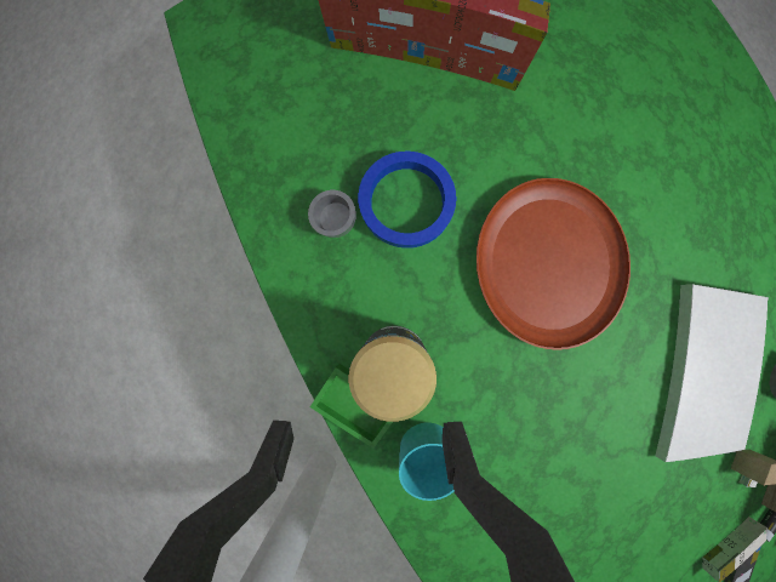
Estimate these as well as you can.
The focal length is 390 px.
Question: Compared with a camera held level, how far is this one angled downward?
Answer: 88°

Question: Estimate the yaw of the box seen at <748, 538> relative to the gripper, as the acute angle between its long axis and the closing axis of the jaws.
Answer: 24°

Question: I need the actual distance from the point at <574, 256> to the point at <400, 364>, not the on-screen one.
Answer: 24.6 cm

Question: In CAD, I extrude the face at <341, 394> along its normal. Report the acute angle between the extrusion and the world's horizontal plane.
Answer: 90°

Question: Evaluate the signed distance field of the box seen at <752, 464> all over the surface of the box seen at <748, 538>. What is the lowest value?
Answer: 13.0 cm

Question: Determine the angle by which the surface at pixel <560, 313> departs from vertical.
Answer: 90°

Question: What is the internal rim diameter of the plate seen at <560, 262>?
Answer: 18.1 cm

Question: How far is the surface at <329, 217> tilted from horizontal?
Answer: 0°

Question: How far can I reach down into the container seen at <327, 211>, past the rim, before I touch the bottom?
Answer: 2.6 cm

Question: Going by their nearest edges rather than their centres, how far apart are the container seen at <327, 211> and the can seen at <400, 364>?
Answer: 10.2 cm

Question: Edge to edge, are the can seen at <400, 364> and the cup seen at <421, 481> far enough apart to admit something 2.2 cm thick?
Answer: Yes

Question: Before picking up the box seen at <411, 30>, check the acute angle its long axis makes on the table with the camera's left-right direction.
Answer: 16°

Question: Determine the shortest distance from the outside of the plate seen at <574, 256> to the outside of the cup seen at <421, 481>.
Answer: 12.3 cm

